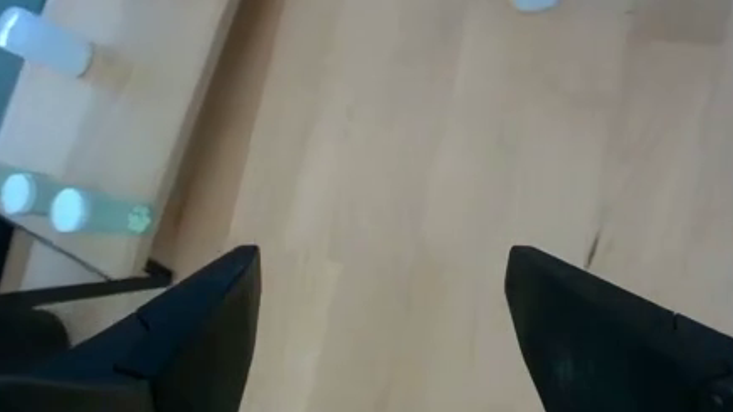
If the right half of the photo were blacked out, could you still see the white cap at <71, 202>? Answer: Yes.
To tow the white cap at <71, 202> closer to the centre of the photo, which side of it should the rope be tied to, left or right? Answer: Right.
